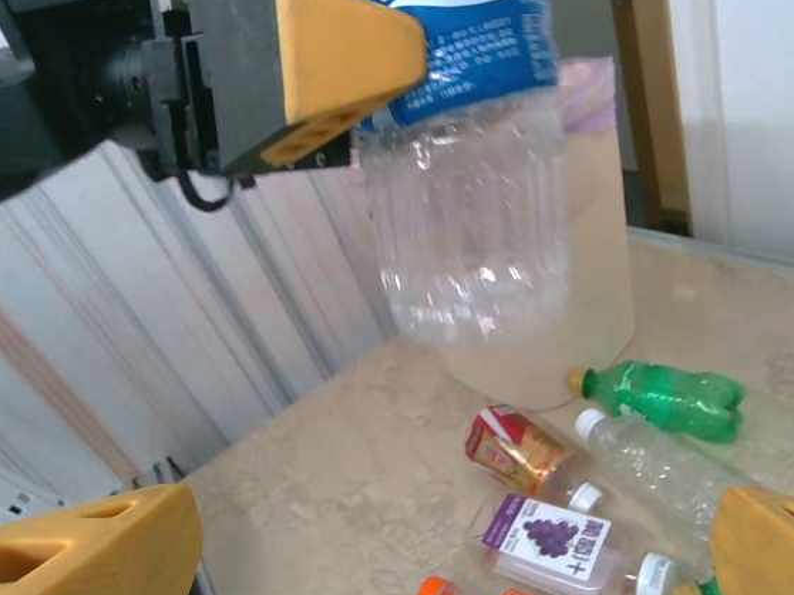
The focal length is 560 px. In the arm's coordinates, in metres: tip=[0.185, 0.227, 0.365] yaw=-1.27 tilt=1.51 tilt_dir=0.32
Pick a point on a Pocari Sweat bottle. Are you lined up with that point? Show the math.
Pocari Sweat bottle: at (461, 157)
Going straight down, the gripper lands: below the image
Error right in the image: about 0.013 m
Error up in the image: about 0.098 m
Image right, in the arm's axes = (cos(yaw), sin(yaw)) = (cos(-1.27), sin(-1.27)) = (0.296, -0.955)
Image up, in the arm's axes = (-sin(yaw), cos(yaw)) = (0.955, 0.296)
Move = error right * image right + error up * image up = 0.013 * (0.296, -0.955) + 0.098 * (0.955, 0.296) = (0.097, 0.017) m
Goal = tip + move = (0.185, 0.227) + (0.097, 0.017) = (0.282, 0.244) m
Distance to move = sqrt(0.097^2 + 0.017^2) = 0.098 m
Lined up (within 0.02 m)? 0.098 >= 0.02, so no
